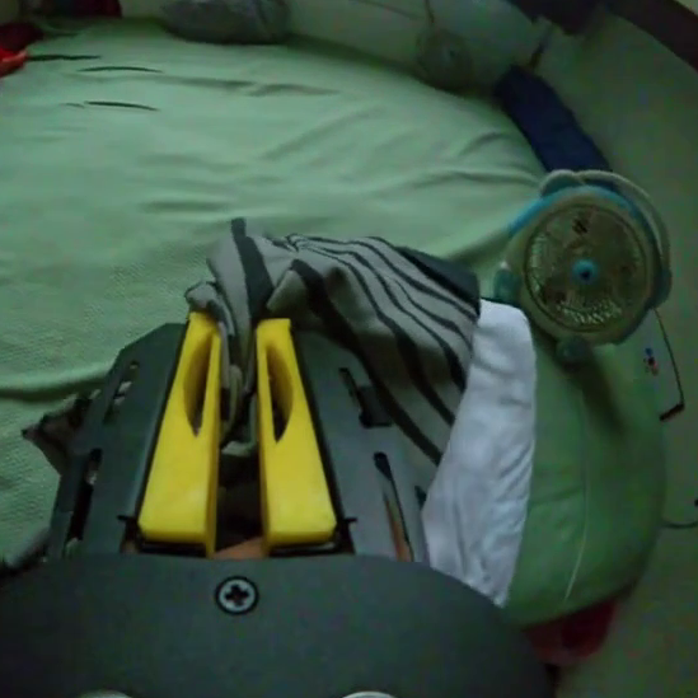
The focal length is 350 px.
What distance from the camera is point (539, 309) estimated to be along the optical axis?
23.10 inches

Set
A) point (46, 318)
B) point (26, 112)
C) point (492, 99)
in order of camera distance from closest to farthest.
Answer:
1. point (46, 318)
2. point (26, 112)
3. point (492, 99)

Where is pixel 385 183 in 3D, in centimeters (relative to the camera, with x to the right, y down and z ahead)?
(8.5, -31.9, 66.2)

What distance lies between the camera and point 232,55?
77.6 centimetres

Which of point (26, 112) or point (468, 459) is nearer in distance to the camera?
point (468, 459)

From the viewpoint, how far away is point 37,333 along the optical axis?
0.323 metres

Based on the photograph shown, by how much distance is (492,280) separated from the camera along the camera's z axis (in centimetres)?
63.6

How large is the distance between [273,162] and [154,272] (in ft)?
1.078

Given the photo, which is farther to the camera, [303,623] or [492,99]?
[492,99]

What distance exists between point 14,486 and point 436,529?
448 millimetres

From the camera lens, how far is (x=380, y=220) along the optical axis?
1.967ft

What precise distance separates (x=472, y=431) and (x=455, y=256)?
354mm

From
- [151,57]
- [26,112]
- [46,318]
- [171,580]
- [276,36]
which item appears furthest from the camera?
[276,36]

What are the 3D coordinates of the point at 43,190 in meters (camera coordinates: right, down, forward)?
(-0.490, -0.267, 0.398)

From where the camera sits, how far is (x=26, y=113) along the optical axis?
1.489ft

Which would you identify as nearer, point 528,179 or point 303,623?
point 303,623

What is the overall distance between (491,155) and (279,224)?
711 millimetres

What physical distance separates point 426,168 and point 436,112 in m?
0.358

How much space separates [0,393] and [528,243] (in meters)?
0.793

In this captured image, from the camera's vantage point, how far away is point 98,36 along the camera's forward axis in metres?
0.657

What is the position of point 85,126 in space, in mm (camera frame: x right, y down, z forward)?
(-504, -457, 489)

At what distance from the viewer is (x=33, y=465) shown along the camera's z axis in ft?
0.902

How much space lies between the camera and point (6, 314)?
0.310 m
